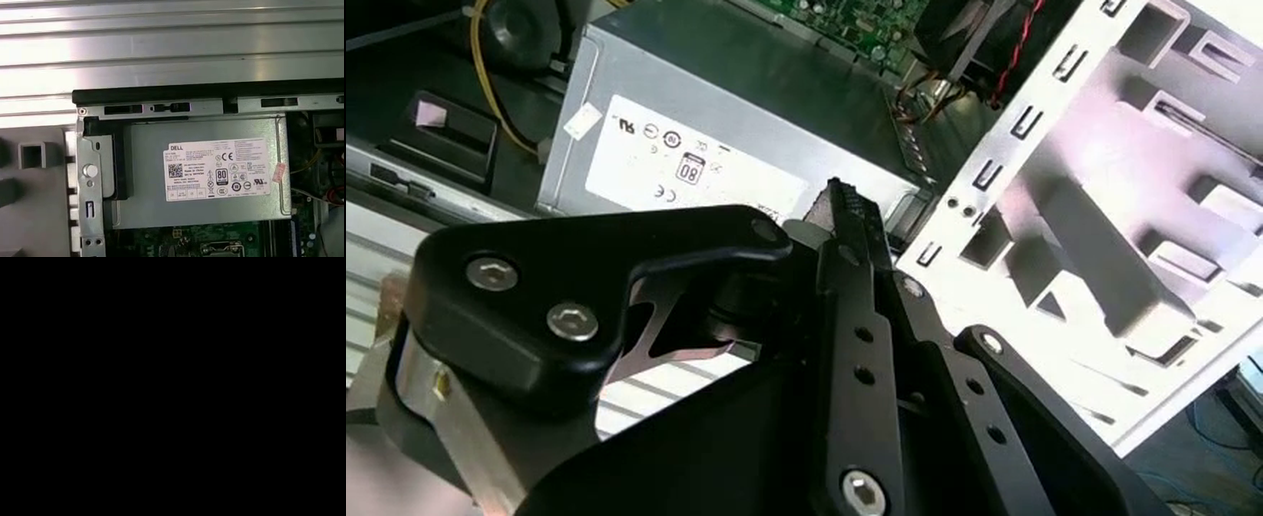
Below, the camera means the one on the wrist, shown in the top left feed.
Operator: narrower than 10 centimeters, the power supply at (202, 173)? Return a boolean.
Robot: True
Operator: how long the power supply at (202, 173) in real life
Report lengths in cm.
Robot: 12.1 centimeters or so.
